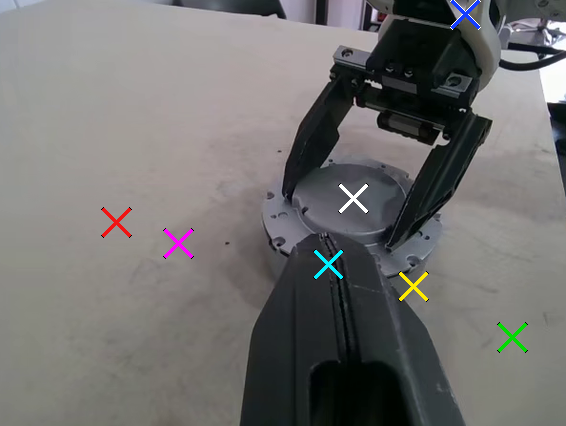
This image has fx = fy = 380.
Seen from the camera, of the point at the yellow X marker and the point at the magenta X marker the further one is the point at the magenta X marker.
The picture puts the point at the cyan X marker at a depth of 76 mm.
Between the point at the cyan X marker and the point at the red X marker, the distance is 182 mm.
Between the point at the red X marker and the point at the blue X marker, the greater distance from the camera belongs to the point at the red X marker.
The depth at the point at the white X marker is 187 mm.
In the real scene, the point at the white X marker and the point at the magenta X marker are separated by 98 mm, point to point.
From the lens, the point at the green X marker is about 162 mm away.
